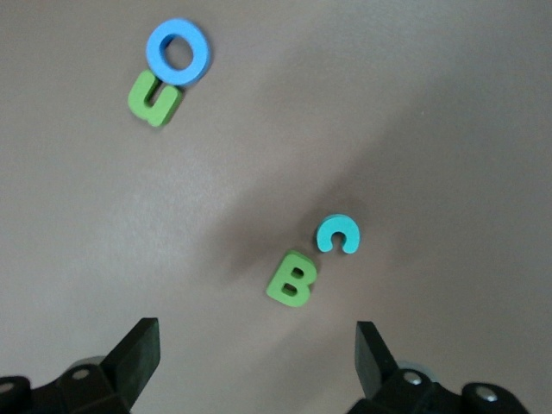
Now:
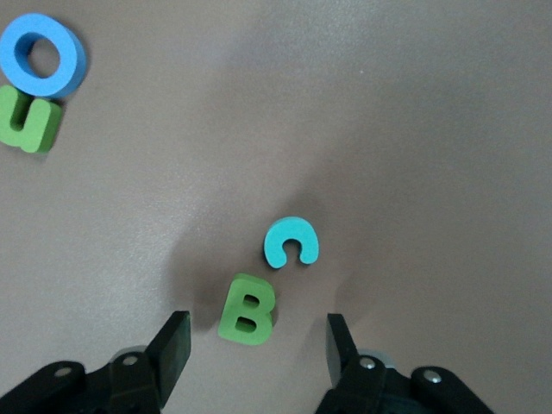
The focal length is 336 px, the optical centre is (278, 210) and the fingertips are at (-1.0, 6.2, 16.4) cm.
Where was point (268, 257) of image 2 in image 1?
[319, 243]
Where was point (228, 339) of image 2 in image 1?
[274, 298]
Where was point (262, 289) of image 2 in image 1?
[308, 265]
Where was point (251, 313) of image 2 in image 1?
[295, 282]
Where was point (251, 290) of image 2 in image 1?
[299, 264]
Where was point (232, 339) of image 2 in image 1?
[276, 298]
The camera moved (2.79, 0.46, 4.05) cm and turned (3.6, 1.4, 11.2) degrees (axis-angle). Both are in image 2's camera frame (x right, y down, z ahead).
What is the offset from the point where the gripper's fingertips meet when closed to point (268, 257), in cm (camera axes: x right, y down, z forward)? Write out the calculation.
Same point in image 1: (319, 243)
Lens distortion: small
With the camera's turn undone = (319, 243) rotated by (-3.6, -1.4, -11.2) degrees = (319, 256)
Parallax in x = 319 − 268 = 51 px
Pixels from centre = 319 − 278 = 41 px
Depth = (focal length × move right − pixels from centre × move ahead) / parallax = (336 × 2.79 − 41 × 4.05) / 51 = (937.44 − 166.05) / 51 = 771.39 / 51 = 15.1 cm
Right of the camera = (x − centre x) × depth / focal length = (268 − 278) × 15.1 / 336 = -0.4 cm
Down from the camera = (y − centre y) × depth / focal length = (257 − 210) × 15.1 / 336 = 2.1 cm
Offset = (right, down, depth) − fingertips = (-0.4, 2.1, 15.1) − (-1.0, 6.2, 16.4) = (0.6, -4.1, -1.3) cm
Would closing now pinch that exact spot? no
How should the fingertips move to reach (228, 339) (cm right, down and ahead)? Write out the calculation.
Same point in image 1: (274, 298)
Lens distortion: small
With the camera's turn undone = (274, 298) rotated by (-3.6, -1.4, -11.2) degrees = (285, 321)
Parallax in x = 285 − 228 = 57 px
Pixels from centre = 285 − 278 = 7 px
Depth = (focal length × move right − pixels from centre × move ahead) / parallax = (336 × 2.79 − 7 × 4.05) / 57 = (937.44 − 28.35) / 57 = 909.09 / 57 = 15.9 cm
Right of the camera = (x − centre x) × depth / focal length = (228 − 278) × 15.9 / 336 = -2.4 cm
Down from the camera = (y − centre y) × depth / focal length = (339 − 210) × 15.9 / 336 = 6.1 cm
Offset = (right, down, depth) − fingertips = (-2.4, 6.1, 15.9) − (-1.0, 6.2, 16.4) = (-1.4, -0.1, -0.5) cm
Would closing now pinch that exact spot? yes
